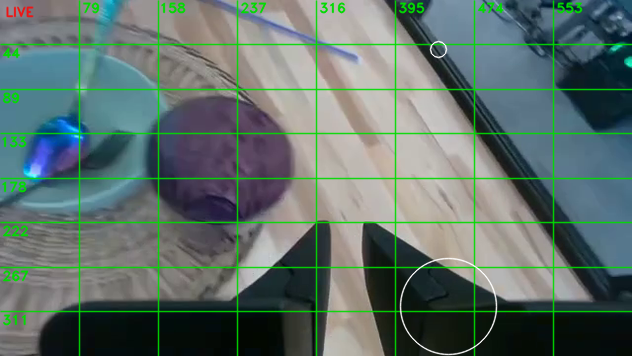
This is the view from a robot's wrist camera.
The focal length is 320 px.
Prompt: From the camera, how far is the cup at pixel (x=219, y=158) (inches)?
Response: 8.0 in

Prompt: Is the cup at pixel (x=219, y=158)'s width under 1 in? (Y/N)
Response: N

